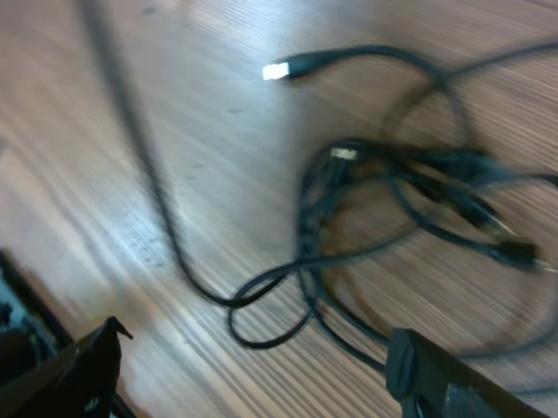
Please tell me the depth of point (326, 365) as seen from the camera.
282 mm.
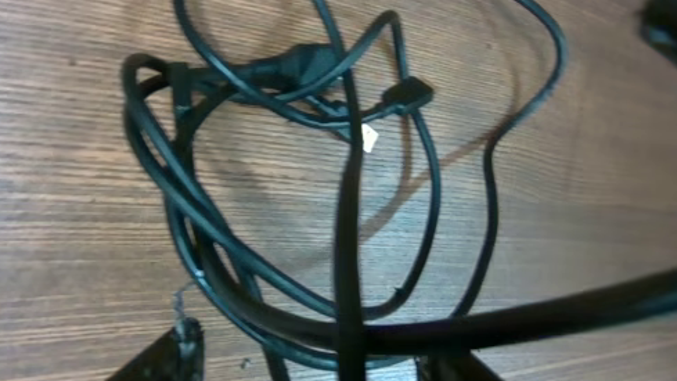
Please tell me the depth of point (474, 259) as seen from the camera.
287 mm.
